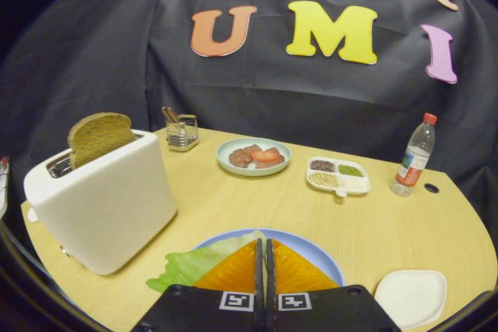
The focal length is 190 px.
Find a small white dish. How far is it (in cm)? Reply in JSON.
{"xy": [236, 143], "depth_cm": 58.0}
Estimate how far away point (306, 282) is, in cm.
8.2
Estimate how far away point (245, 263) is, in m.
0.105
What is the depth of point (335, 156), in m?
0.595
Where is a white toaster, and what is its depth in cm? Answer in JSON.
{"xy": [115, 214], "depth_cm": 17.1}
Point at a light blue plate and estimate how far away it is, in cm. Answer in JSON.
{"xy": [308, 250], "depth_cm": 23.3}
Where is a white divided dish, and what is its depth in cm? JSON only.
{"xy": [354, 184], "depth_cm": 42.9}
